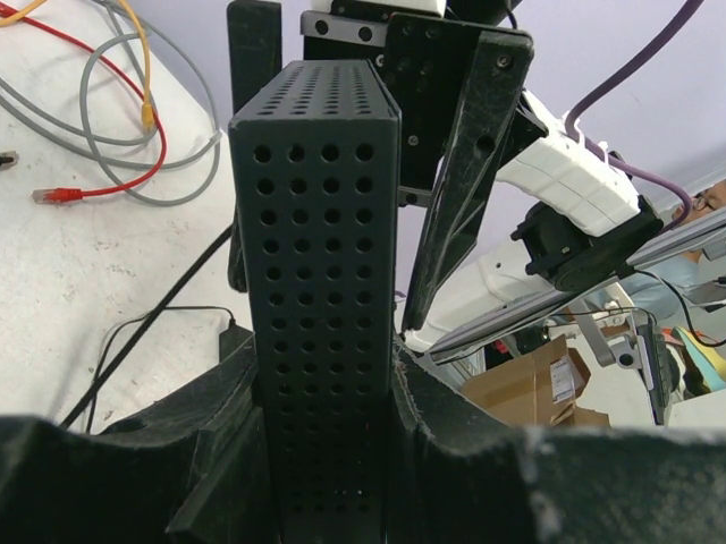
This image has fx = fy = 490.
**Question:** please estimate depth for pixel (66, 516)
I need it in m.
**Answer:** 0.030 m

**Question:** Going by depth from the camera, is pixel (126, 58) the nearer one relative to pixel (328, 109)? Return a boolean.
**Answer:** false

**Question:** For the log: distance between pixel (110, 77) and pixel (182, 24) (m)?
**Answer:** 0.184 m

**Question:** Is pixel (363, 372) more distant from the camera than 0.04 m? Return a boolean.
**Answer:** true

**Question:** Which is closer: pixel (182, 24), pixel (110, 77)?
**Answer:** pixel (110, 77)

